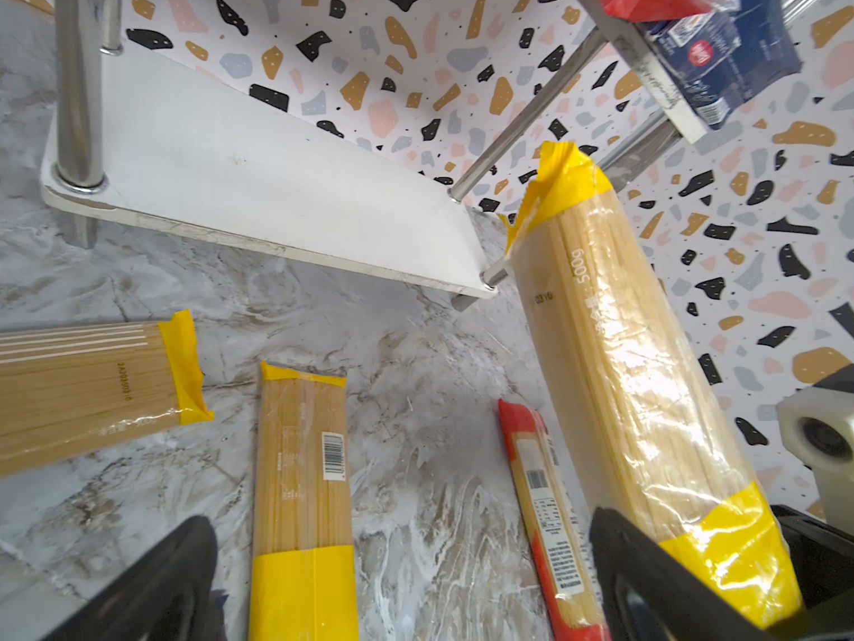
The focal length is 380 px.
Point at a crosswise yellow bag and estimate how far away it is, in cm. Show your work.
Pixel: (25, 387)
Edge pixels: (14, 332), (44, 465)
Span in the image = sqrt((44 - 14)^2 + (465 - 332)^2) = 136 px
Physical span ≈ 8.1 cm
Depth = focal length * physical span / span in the image = 380 * 8.1 / 136 = 22.6 cm
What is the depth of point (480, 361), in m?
0.564
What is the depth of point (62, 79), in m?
0.212
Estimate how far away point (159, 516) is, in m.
0.262
